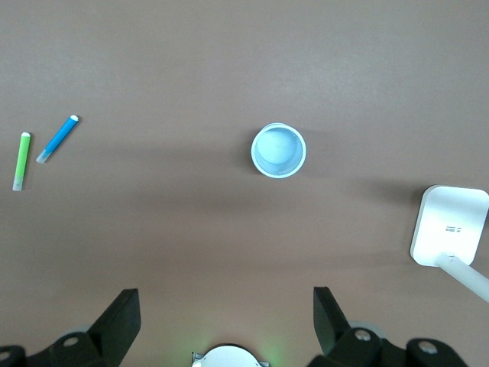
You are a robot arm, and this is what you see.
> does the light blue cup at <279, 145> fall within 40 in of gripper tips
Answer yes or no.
yes
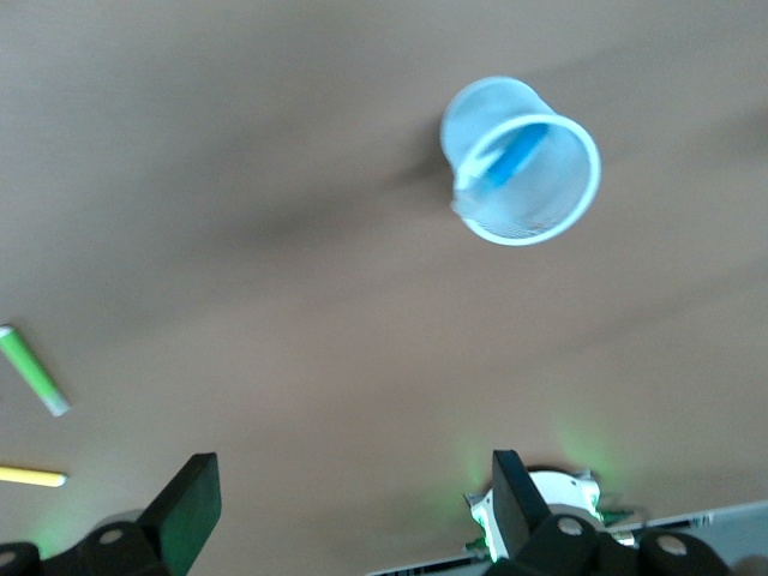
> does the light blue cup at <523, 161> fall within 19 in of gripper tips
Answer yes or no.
yes
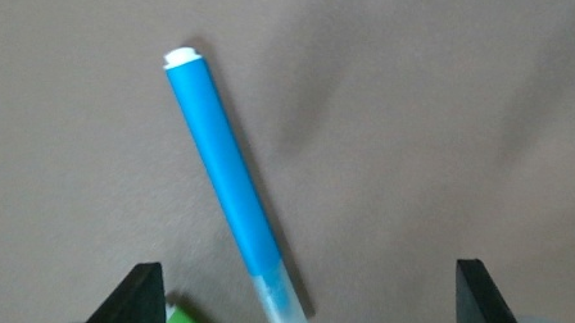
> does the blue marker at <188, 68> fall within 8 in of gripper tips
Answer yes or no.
yes
